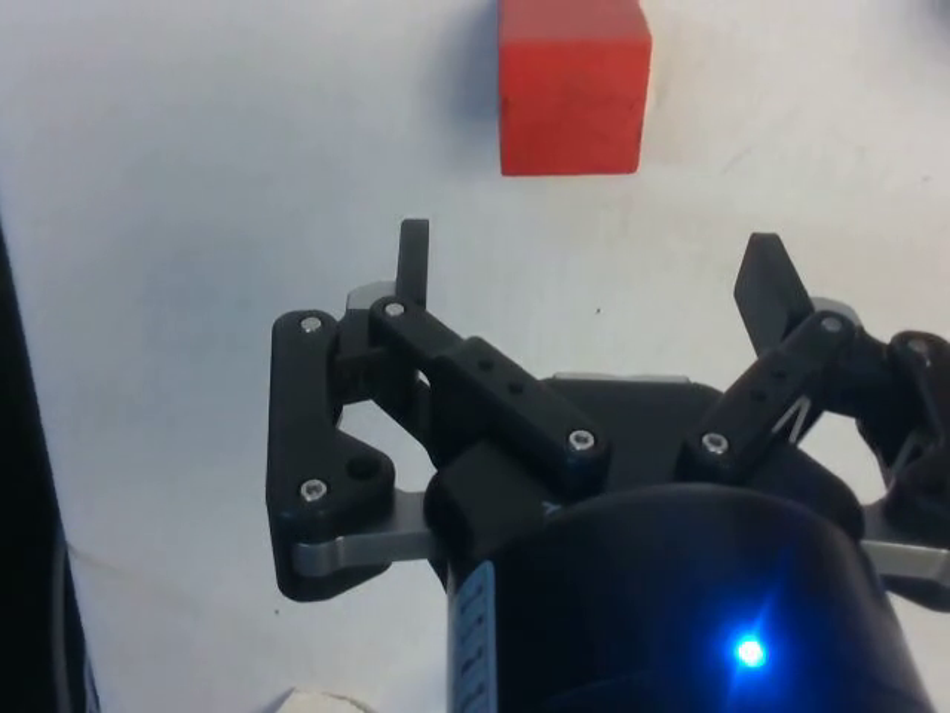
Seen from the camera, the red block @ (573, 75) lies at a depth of 0.30 m.
